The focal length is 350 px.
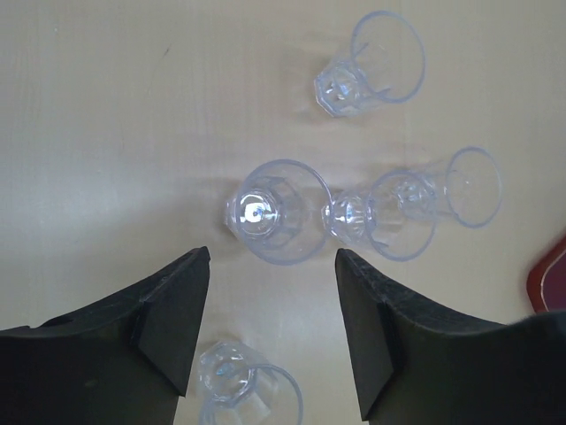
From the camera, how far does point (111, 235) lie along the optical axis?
236 millimetres

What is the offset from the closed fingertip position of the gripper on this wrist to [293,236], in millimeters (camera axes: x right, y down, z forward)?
(12, 0, 137)

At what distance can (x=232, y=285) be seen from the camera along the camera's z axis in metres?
0.267

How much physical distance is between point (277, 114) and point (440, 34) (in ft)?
0.681

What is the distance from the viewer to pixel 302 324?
289 millimetres

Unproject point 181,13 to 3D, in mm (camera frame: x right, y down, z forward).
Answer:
(-77, -151, 254)

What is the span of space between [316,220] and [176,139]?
129mm

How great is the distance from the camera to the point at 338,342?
302mm

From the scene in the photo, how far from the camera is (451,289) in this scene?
0.354 m

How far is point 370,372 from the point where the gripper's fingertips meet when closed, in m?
0.065

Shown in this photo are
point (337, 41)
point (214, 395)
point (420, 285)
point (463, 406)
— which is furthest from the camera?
point (420, 285)

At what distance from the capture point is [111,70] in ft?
0.775

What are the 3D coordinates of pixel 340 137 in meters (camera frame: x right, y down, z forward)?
(0.049, -0.070, 0.305)

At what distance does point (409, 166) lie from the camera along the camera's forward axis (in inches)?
13.15

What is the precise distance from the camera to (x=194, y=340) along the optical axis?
130 mm

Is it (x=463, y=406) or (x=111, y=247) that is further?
(x=111, y=247)

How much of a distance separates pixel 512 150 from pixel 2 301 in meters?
0.487

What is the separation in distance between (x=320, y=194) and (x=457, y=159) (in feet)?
0.548

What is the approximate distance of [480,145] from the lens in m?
0.372

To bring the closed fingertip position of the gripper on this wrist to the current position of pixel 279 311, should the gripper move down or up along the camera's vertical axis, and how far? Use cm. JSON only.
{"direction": "down", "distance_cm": 6.0}

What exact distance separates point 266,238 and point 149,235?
8.8cm

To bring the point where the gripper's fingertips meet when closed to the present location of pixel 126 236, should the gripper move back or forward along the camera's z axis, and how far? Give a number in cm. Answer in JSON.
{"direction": "forward", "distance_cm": 9.0}

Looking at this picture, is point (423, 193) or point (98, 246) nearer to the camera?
point (98, 246)

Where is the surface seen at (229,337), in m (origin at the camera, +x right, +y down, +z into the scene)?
(-0.043, 0.092, 0.266)

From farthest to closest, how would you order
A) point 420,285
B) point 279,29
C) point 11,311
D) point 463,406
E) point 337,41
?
point 420,285
point 337,41
point 279,29
point 11,311
point 463,406

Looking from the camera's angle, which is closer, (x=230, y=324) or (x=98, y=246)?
(x=98, y=246)
